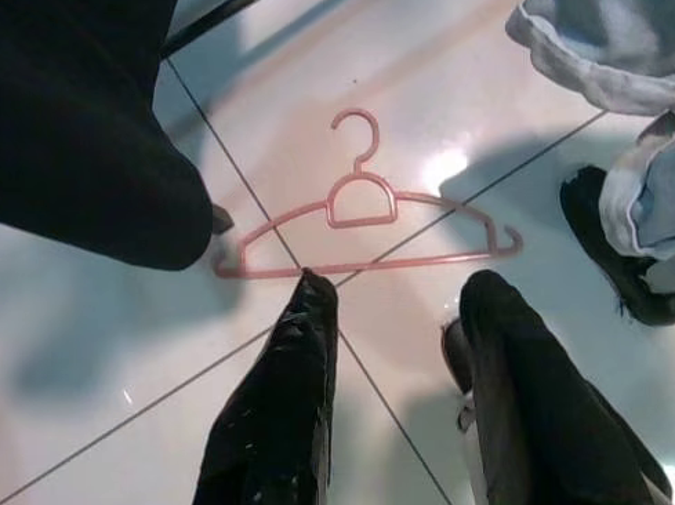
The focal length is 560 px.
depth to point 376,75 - 671 millimetres.
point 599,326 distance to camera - 627 millimetres.
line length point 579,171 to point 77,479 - 678 millimetres.
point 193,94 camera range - 705 millimetres.
